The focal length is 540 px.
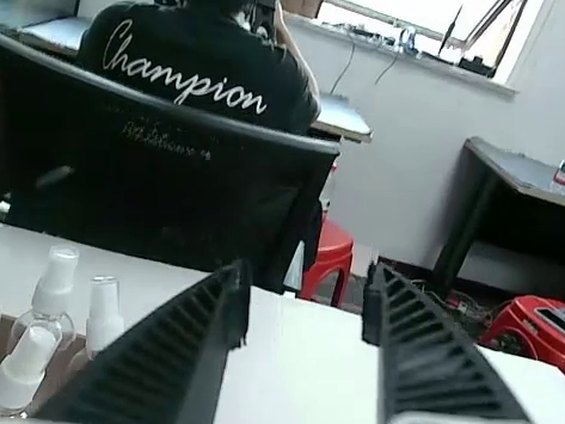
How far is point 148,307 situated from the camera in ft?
1.824

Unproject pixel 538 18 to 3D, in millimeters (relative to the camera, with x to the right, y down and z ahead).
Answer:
(975, -738, 2025)

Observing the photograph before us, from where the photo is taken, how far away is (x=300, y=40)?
2.071 meters

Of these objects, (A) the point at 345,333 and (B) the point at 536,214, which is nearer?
(A) the point at 345,333

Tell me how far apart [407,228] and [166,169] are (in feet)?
5.940

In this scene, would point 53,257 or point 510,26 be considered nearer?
point 53,257

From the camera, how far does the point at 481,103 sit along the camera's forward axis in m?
2.152

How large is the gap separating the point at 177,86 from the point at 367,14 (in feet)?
4.725

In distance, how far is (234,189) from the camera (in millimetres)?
727

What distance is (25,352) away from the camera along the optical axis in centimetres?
30.2

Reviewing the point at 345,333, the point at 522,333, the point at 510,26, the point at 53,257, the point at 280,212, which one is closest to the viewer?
the point at 53,257

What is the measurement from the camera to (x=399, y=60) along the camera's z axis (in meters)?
2.091

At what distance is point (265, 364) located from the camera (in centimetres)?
53.1

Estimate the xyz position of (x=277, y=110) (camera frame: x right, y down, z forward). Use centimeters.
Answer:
(-0.8, -17.4, 91.6)

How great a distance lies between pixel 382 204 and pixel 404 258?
0.944 ft

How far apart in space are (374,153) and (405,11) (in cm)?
57.7

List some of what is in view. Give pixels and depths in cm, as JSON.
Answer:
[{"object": "bottles", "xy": [51, 284], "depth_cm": 33.8}]

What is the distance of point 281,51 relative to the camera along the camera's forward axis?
0.905 meters
